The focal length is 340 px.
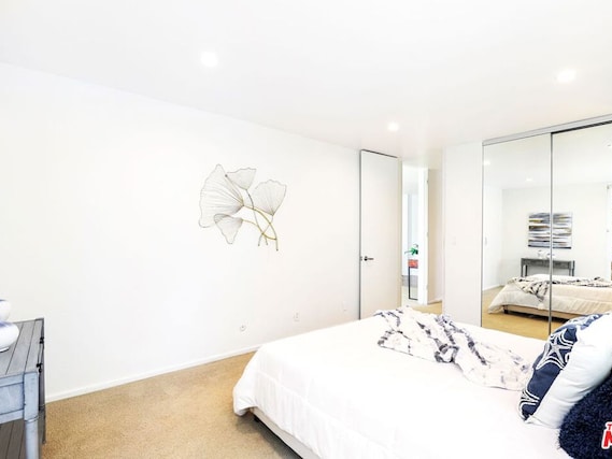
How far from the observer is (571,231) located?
3499 millimetres

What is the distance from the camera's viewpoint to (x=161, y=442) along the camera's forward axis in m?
2.07

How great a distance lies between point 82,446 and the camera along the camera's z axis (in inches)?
80.2

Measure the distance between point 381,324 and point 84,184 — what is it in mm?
2574

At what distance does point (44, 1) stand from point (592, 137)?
4.58m

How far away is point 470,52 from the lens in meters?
2.21

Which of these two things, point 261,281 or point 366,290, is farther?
point 366,290

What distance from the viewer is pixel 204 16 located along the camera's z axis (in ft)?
6.22

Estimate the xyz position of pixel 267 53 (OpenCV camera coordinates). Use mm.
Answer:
(-257, -1170, 2261)

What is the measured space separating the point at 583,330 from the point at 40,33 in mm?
3195

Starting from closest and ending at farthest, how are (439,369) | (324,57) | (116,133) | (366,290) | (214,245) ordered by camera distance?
(439,369) → (324,57) → (116,133) → (214,245) → (366,290)

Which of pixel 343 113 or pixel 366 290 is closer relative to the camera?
pixel 343 113

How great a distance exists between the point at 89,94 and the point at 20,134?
22.7 inches

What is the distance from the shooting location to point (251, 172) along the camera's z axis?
143 inches

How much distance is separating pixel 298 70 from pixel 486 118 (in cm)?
210

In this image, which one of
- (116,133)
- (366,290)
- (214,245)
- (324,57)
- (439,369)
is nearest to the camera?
(439,369)

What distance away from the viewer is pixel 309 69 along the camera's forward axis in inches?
97.0

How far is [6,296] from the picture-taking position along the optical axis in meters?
2.41

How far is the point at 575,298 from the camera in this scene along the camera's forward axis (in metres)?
3.48

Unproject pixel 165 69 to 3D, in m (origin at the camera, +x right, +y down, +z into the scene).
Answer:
(-1.03, -1.17, 2.49)

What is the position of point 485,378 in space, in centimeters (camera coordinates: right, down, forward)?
(88, 73, 166)

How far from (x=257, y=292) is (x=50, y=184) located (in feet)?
6.75

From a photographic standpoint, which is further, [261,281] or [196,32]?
[261,281]
